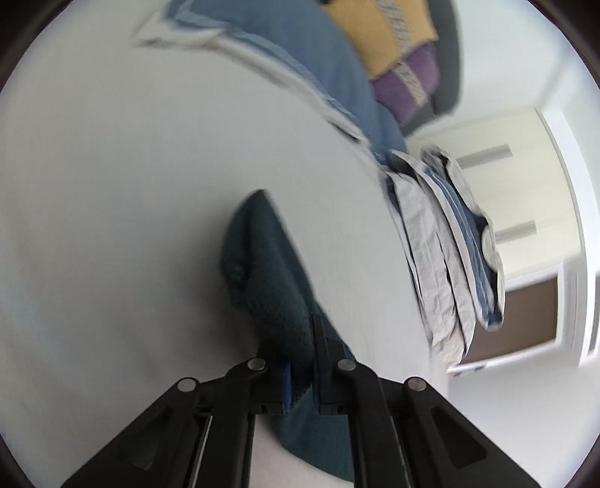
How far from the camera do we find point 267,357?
0.276 ft

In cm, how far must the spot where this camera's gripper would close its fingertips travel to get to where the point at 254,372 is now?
6.0

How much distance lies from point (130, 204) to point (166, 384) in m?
0.099

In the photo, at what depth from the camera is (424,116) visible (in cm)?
119.1

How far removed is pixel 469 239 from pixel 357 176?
0.485 m

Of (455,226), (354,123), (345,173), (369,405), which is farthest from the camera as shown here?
(455,226)

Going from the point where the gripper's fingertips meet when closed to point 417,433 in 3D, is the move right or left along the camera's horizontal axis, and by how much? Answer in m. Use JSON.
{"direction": "right", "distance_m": 0.034}

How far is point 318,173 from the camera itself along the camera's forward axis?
0.283 meters

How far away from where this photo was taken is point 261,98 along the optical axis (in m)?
0.233

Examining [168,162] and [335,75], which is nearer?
[168,162]

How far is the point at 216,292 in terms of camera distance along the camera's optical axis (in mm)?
135

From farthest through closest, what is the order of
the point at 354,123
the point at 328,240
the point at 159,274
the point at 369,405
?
1. the point at 354,123
2. the point at 328,240
3. the point at 159,274
4. the point at 369,405

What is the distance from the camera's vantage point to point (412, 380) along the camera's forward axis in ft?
0.214

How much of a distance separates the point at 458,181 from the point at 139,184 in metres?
0.922

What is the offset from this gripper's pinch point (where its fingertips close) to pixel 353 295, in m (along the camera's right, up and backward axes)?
(0.064, -0.008, -0.137)

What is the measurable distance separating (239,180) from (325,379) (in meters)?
0.158

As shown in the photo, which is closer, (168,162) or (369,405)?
(369,405)

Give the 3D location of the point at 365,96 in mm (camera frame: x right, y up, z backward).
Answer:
(174, 434, -485)

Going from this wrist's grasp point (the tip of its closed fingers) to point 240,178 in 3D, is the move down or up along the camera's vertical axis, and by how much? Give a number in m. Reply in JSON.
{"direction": "up", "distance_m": 0.101}

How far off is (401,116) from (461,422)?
4.026 feet

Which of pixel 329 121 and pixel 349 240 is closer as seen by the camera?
pixel 349 240

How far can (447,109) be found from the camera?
3.915 ft

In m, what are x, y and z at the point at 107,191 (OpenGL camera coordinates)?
(-0.104, 0.037, -0.088)

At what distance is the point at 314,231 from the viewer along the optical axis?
9.35 inches

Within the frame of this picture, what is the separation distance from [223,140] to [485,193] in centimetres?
284.4

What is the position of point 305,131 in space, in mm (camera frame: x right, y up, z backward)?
(8, 183, -296)

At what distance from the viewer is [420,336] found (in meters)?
0.566
